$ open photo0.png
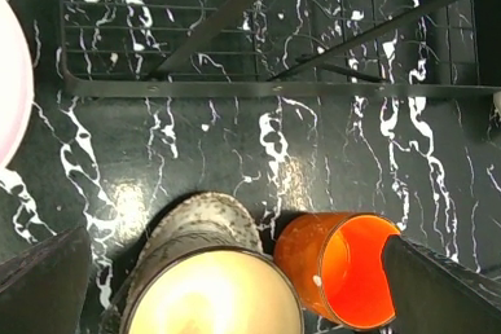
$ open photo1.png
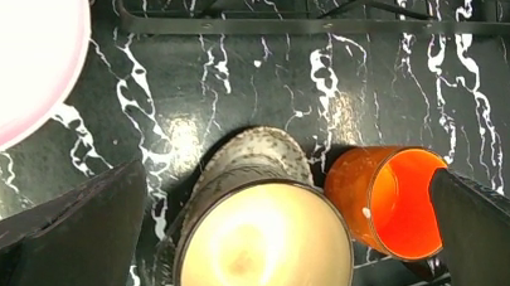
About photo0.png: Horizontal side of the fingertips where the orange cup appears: right
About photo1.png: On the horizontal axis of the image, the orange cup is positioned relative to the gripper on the right.
